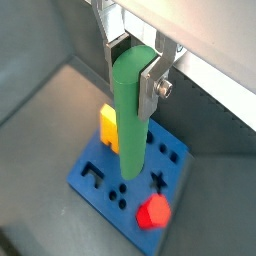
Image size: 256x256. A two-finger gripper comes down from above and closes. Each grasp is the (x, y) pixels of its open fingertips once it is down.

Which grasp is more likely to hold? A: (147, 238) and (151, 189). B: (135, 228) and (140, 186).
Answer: A

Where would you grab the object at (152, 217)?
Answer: [[146, 191], [160, 235]]

